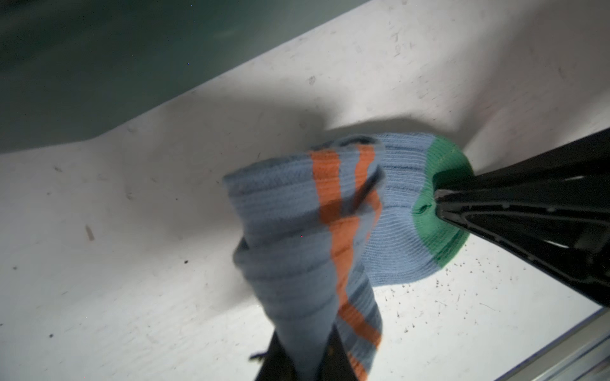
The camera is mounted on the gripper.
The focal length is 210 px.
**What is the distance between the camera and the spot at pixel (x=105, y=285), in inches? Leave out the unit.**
4.5

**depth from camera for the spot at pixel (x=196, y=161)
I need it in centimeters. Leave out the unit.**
10.8

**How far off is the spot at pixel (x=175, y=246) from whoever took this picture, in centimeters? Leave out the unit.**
11.6

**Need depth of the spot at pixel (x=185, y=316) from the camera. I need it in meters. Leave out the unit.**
0.126

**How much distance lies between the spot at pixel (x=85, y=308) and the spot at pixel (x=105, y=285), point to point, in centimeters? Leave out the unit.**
1.7

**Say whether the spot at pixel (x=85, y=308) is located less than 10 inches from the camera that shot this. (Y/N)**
Y

